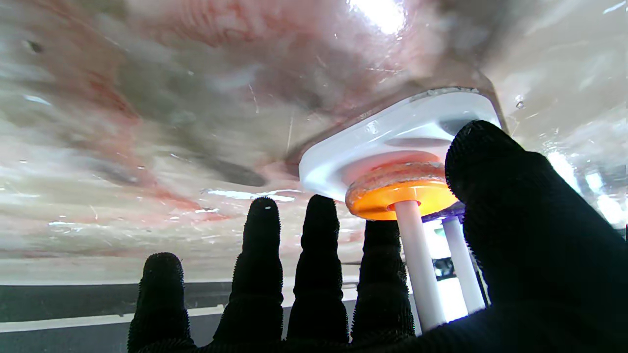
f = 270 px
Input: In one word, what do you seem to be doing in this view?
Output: Grasping
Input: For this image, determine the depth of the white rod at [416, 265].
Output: 10.3 cm.
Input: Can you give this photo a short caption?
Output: Black gripper fingers around colourful parts
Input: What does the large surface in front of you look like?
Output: It is a glossy, marbled surface with cloudy pale, grey and reddish patches.
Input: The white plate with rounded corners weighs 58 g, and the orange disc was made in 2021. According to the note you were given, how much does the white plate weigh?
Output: The white plate weighs 58 g.
